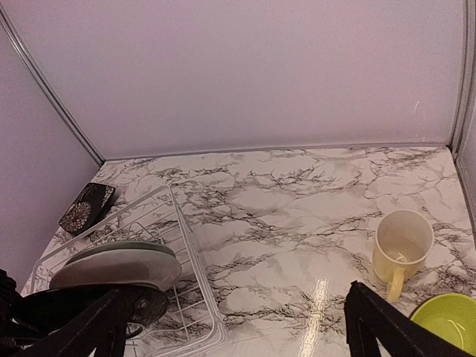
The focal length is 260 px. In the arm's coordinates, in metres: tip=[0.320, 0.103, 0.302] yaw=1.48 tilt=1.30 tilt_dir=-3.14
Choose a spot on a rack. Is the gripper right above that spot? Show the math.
Rack: at (190, 260)
Where the gripper would land: below the picture
Offset right in the picture ≈ -0.186 m
Offset up in the picture ≈ 0.208 m
Picture right, in the arm's axes = (cos(yaw), sin(yaw)) = (cos(1.48), sin(1.48)) = (0.091, 0.996)
Picture up, in the arm's axes = (-sin(yaw), cos(yaw)) = (-0.996, 0.091)
Move = offset right × picture right + offset up × picture up = -0.186 × (0.091, 0.996) + 0.208 × (-0.996, 0.091) = (-0.224, -0.166) m
Goal = tip + move = (0.320, 0.103) + (-0.224, -0.166) = (0.096, -0.063) m
Distance to move = √((-0.224)² + (-0.166)²) = 0.279 m
Lined up (within 0.02 m)? 0.279 ≥ 0.02, so no
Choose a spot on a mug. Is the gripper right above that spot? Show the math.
Mug: at (401, 242)
Where the gripper would land: below the picture
Offset right in the picture ≈ 0.178 m
Offset up in the picture ≈ 0.129 m
Picture right, in the arm's axes = (cos(yaw), sin(yaw)) = (cos(1.48), sin(1.48)) = (0.091, 0.996)
Picture up, in the arm's axes = (-sin(yaw), cos(yaw)) = (-0.996, 0.091)
Move = offset right × picture right + offset up × picture up = 0.178 × (0.091, 0.996) + 0.129 × (-0.996, 0.091) = (-0.112, 0.189) m
Goal = tip + move = (0.320, 0.103) + (-0.112, 0.189) = (0.208, 0.292) m
Distance to move = √((-0.112)² + 0.189²) = 0.220 m
Lined up (within 0.02 m)? 0.220 ≥ 0.02, so no
